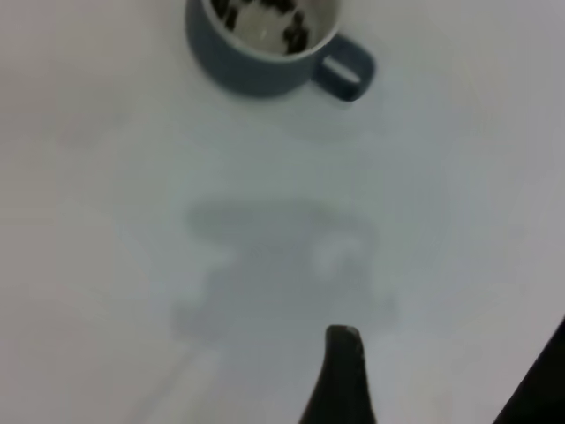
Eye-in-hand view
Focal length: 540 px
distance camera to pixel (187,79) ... 36.7 centimetres
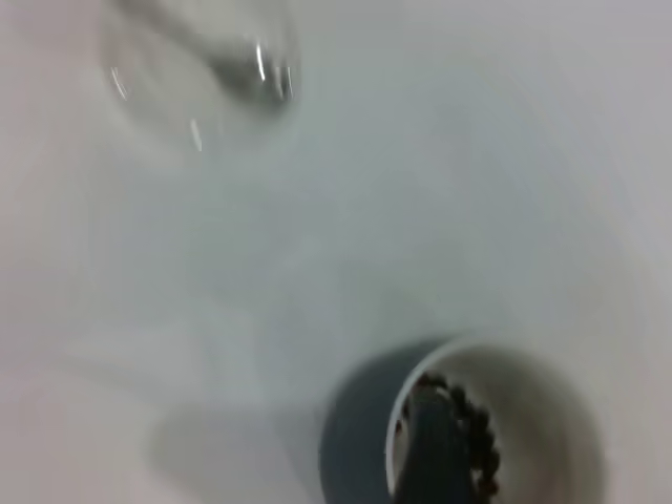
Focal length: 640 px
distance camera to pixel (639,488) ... 31.9 centimetres
